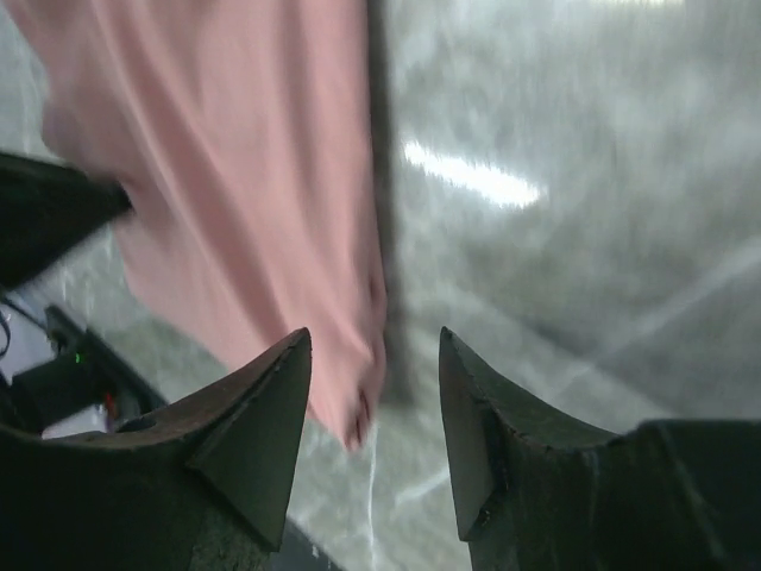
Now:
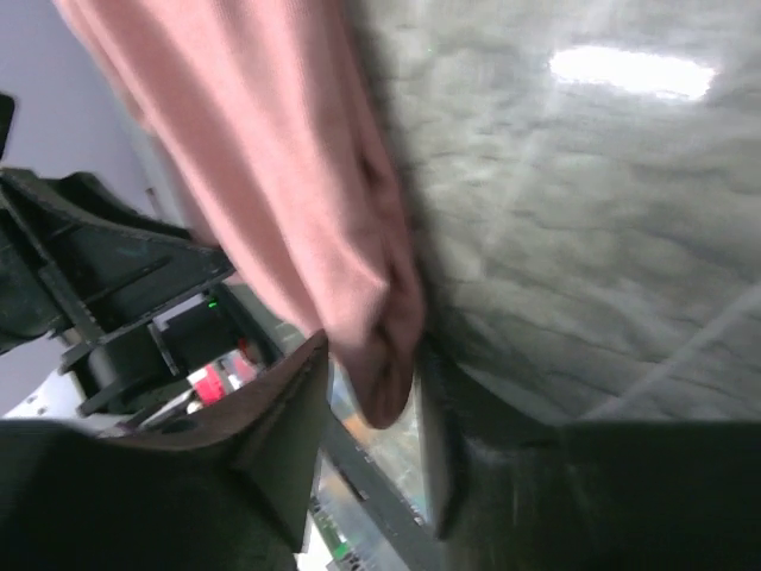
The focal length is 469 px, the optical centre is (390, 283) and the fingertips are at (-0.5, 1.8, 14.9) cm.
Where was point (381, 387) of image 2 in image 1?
[355, 431]
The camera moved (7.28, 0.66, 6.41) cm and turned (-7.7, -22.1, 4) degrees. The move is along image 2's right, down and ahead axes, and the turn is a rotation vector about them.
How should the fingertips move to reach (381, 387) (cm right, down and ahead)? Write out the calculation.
Match in image 1: (355, 431)
Lens distortion: small
Corrected for the turn = (355, 431) rotated by (7.7, 22.1, -4) degrees = (548, 365)
Disparity in x = 548 - 381 = 167 px
Pixels from centre = 548 - 390 = 158 px
Depth = (focal length * move right - pixels from centre * move ahead) / disparity = (469 * 7.28 - 158 * 6.41) / 167 = (3414.32 - 1012.78) / 167 = 2401.54 / 167 = 14.4 cm
Right of the camera = (x - centre x) * depth / focal length = (381 - 390) * 14.4 / 469 = -0.3 cm
Down from the camera = (y - centre y) * depth / focal length = (387 - 283) * 14.4 / 469 = 3.2 cm
Offset = (right, down, depth) - fingertips = (-0.3, 3.2, 14.4) - (-0.5, 1.8, 14.9) = (0.2, 1.4, -0.5) cm
If I closed now, would that point be between the fingertips? yes
